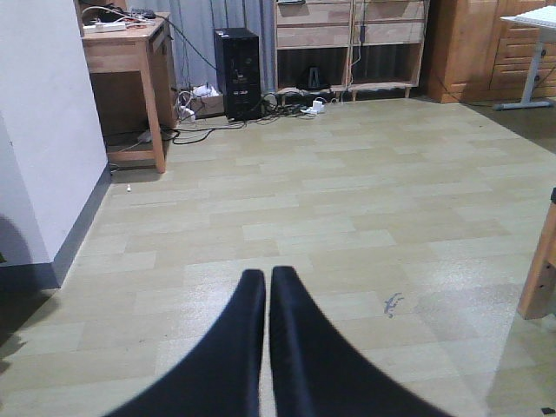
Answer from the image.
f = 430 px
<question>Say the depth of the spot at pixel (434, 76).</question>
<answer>Around 136.9 inches.</answer>
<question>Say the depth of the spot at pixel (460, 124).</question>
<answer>Around 117.2 inches.</answer>
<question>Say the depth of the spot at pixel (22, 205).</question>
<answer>Around 53.5 inches.</answer>
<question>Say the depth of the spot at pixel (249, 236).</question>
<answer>Around 70.1 inches.</answer>
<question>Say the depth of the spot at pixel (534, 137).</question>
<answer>Around 107.0 inches.</answer>
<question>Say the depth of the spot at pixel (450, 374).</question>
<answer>Around 45.7 inches.</answer>
